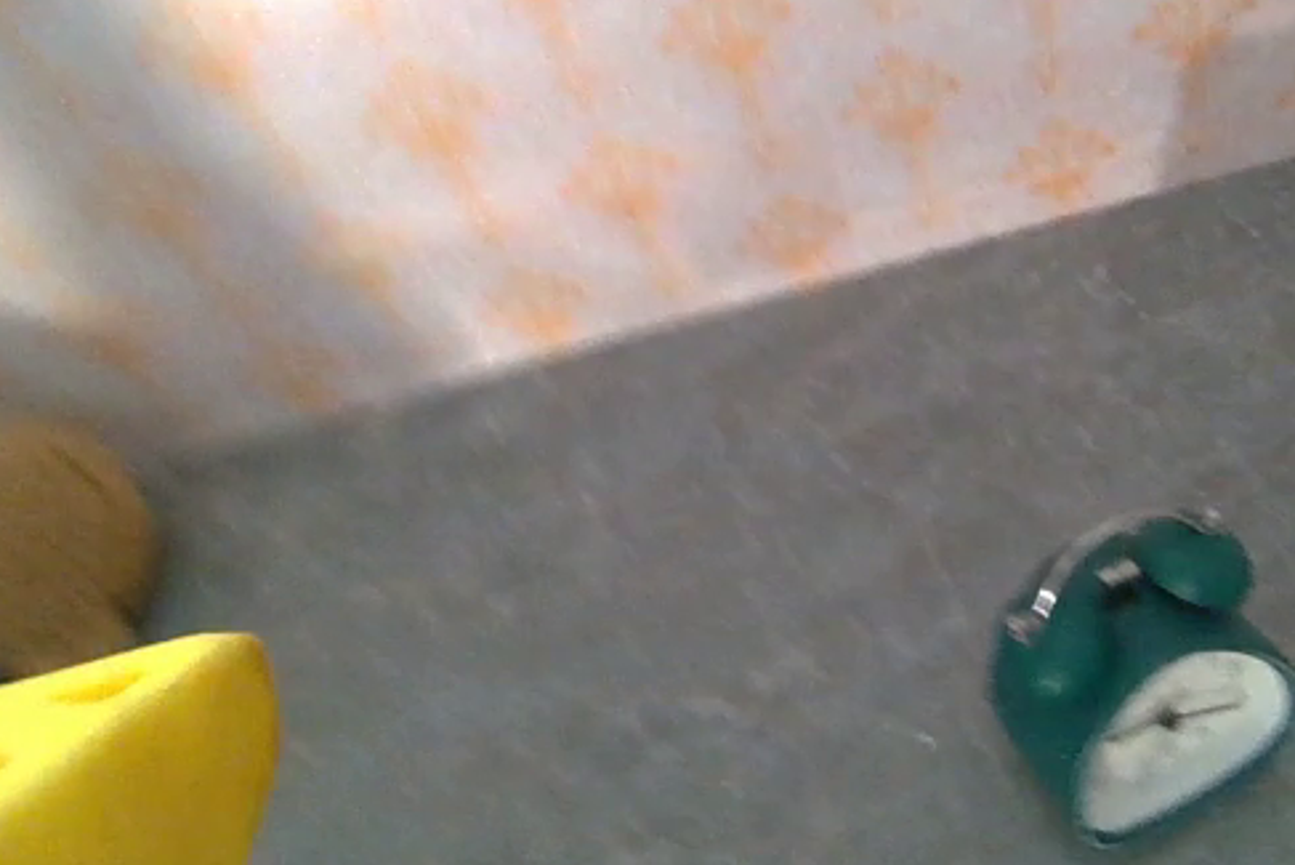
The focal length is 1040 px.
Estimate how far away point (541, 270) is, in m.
0.540
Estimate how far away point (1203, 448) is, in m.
0.439
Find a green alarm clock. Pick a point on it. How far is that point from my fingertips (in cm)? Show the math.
Where the fingertips would meet: pixel (799, 683), depth: about 9.3 cm
Green alarm clock: pixel (1144, 690), depth: about 29.5 cm
Ahead = object depth - fingertip depth = 29.5 - 9.3 = 20.2 cm
Right of the fingertips: about 9.9 cm
Down from the fingertips: about 7.9 cm
Total distance = sqrt(ahead^2 + right^2 + down^2) = sqrt(20.2^2 + 9.9^2 + 7.9^2) = 23.8 cm
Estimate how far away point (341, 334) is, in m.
0.551
